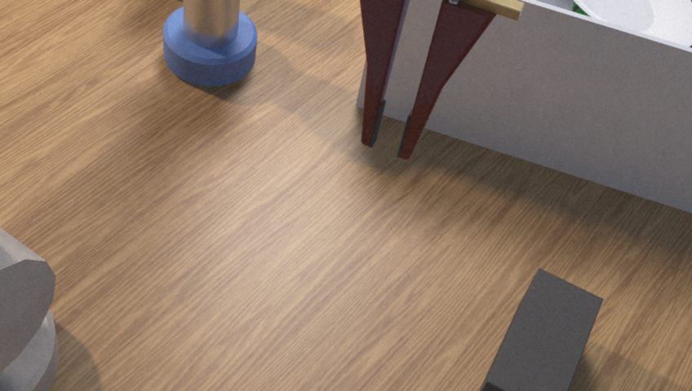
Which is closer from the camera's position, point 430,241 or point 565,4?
point 430,241

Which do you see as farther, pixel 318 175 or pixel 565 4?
pixel 565 4

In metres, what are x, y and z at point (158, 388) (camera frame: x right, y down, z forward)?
(-0.135, 0.139, 0.660)

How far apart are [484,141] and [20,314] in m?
0.453

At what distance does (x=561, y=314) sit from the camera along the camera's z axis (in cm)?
68.2

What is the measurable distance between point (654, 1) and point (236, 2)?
0.417 meters

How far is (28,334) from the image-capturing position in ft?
1.937

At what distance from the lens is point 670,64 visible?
731 millimetres

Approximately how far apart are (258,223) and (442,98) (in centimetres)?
20.6

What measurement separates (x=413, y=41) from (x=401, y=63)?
28 millimetres

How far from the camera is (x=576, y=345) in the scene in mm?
667

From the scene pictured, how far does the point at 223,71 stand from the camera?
2.752 ft

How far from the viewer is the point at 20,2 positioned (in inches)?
35.01

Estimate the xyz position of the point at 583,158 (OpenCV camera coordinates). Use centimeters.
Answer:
(21.6, -3.4, 83.2)

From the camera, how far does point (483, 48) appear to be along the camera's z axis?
77.3 centimetres

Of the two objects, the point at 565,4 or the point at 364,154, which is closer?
the point at 364,154

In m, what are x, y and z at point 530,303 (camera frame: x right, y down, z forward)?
(0.138, 0.081, 0.685)

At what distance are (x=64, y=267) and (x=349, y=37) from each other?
0.378 meters

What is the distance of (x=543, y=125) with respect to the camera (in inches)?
32.13

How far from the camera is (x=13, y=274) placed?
1.761ft

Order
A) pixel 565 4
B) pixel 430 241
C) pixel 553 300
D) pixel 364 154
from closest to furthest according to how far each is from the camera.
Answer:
1. pixel 553 300
2. pixel 430 241
3. pixel 364 154
4. pixel 565 4

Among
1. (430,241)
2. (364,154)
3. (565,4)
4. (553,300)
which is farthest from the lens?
(565,4)

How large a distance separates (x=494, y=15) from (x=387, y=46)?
6.3 cm
